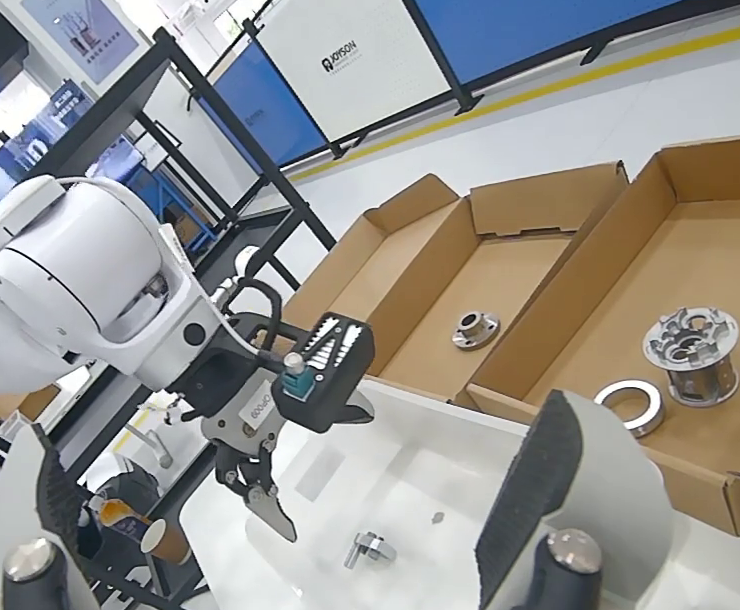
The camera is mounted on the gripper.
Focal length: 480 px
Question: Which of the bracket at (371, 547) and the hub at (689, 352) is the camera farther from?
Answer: bracket

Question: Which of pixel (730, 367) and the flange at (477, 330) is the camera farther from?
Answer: flange at (477, 330)

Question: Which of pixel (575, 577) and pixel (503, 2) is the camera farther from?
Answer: pixel (503, 2)

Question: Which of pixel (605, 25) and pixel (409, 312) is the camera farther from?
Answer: pixel (605, 25)

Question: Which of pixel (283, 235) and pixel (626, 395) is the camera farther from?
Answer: pixel (283, 235)

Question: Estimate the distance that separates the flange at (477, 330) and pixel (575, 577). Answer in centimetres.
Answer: 50.6

